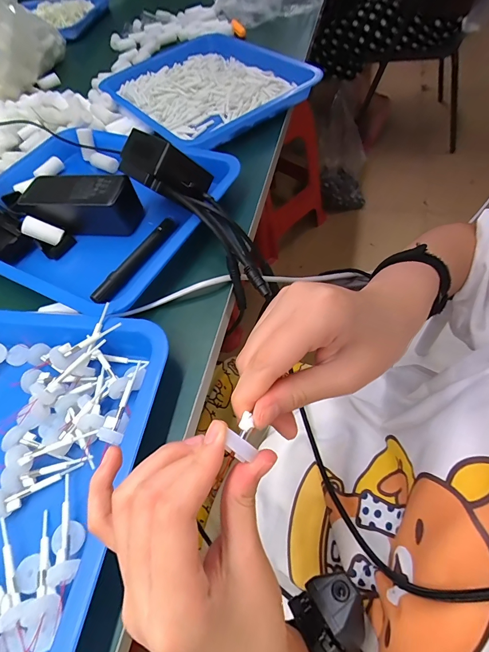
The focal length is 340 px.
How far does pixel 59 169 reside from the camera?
1.660 ft

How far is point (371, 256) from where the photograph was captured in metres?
1.44

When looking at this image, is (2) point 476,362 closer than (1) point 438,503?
No

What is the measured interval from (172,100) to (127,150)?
249 millimetres

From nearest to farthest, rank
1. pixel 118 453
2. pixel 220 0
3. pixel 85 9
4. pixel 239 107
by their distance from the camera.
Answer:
pixel 118 453 → pixel 239 107 → pixel 220 0 → pixel 85 9

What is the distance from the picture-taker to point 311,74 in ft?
1.69

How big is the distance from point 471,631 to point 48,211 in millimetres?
509

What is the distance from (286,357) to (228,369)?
0.38 meters

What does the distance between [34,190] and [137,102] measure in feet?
0.89

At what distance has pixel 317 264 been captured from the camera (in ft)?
4.57

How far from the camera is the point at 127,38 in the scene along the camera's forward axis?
744 millimetres

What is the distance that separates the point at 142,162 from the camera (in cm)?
35.5

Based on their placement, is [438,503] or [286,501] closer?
[438,503]

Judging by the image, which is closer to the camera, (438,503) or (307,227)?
(438,503)

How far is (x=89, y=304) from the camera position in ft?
1.04

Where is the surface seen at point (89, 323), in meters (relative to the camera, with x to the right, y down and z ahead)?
(-0.139, -0.002, 0.305)

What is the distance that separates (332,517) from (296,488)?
0.05m

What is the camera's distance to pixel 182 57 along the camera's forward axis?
0.63 meters

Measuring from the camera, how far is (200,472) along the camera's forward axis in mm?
147

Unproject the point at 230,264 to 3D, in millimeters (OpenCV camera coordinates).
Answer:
(-14, -61, 336)

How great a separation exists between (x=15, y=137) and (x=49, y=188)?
0.26 meters

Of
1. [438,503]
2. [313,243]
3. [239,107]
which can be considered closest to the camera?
[438,503]

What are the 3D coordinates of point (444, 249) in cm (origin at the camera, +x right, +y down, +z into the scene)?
(19.5, -7.5, 33.2)
